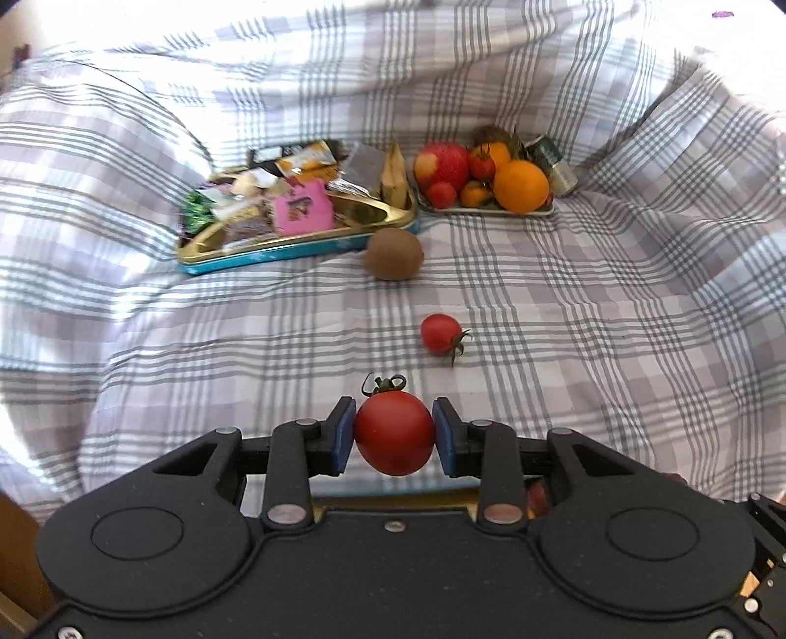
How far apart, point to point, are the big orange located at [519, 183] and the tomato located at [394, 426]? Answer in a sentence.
The big orange located at [519, 183] and the tomato located at [394, 426] are 14.4 in apart.
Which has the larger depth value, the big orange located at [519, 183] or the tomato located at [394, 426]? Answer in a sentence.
Comparing the big orange located at [519, 183] with the tomato located at [394, 426], the object at greater depth is the big orange.
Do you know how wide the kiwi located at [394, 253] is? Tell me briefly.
The kiwi located at [394, 253] measures 2.2 in across.
